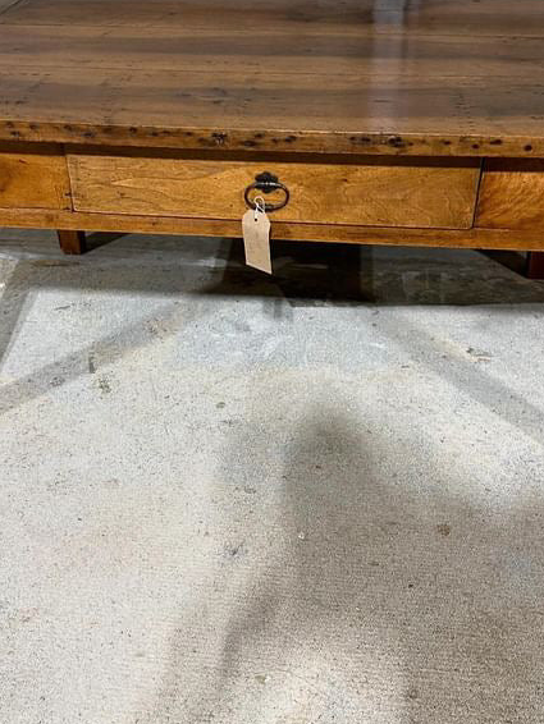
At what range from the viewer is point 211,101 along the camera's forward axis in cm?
142

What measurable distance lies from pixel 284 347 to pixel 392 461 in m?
0.46

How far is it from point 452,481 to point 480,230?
0.53m

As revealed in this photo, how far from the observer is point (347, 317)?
2.19 meters

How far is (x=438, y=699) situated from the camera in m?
1.31

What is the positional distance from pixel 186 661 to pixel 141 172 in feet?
2.69

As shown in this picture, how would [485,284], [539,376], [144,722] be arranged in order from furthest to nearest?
1. [485,284]
2. [539,376]
3. [144,722]

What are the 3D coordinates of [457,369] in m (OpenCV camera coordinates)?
(0.44, 0.02, 2.00)

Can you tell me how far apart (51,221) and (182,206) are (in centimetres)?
25

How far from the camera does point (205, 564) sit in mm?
1530

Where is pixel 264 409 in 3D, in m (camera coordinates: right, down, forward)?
(-0.02, 0.11, 1.88)

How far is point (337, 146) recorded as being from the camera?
130 cm

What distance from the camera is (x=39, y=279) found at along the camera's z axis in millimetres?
2353

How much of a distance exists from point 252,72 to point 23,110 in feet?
1.42

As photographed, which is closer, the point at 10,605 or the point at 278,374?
the point at 10,605

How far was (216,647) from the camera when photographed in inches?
54.8

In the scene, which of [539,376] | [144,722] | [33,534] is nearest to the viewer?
[144,722]

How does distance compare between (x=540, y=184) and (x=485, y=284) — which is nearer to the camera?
(x=540, y=184)

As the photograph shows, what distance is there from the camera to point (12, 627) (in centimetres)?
142

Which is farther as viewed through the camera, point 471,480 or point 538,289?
point 538,289

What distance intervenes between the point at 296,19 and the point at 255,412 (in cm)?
89

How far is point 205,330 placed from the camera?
2.14m

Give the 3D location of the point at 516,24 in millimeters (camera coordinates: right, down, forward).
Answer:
(541, -746, 1795)
